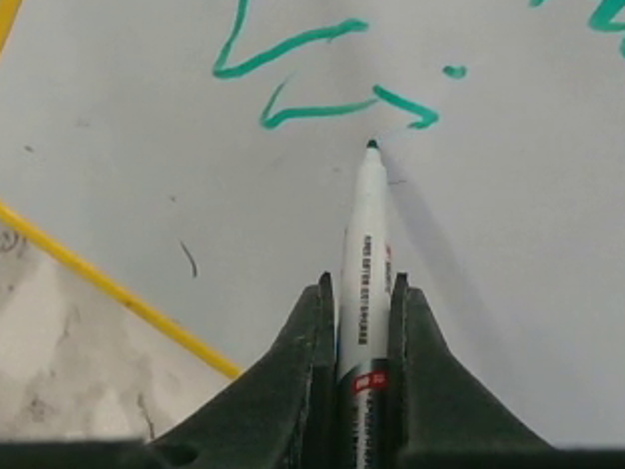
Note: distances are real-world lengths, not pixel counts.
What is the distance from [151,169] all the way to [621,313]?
0.14 metres

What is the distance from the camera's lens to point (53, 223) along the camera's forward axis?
10.02 inches

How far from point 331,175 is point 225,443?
0.445ft

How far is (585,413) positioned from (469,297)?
5.1 cm

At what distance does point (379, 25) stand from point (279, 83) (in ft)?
0.10

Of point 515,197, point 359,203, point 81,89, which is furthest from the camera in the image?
point 81,89

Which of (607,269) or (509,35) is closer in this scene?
(509,35)

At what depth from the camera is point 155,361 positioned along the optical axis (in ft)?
1.07

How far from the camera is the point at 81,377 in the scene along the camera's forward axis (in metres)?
0.33

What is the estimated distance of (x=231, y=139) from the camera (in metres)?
0.21

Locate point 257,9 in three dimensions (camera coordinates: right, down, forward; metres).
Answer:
(-0.013, -0.055, 0.191)

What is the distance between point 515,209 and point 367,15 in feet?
0.20

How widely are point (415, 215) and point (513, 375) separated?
0.06 meters

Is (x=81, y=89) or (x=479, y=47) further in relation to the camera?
(x=81, y=89)

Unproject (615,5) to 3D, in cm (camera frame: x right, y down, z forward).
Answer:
(6.5, -5.0, 16.2)

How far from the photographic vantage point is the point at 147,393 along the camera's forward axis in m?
0.33

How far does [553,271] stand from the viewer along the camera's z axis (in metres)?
0.20

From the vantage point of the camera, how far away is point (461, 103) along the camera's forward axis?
0.19m

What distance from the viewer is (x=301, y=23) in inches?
7.46

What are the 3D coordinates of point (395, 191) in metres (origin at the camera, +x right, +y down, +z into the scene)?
(0.022, -0.011, 0.206)

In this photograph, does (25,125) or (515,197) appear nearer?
(515,197)

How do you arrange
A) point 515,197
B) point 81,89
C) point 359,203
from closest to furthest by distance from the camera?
point 359,203 < point 515,197 < point 81,89

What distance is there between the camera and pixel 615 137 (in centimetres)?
17.7
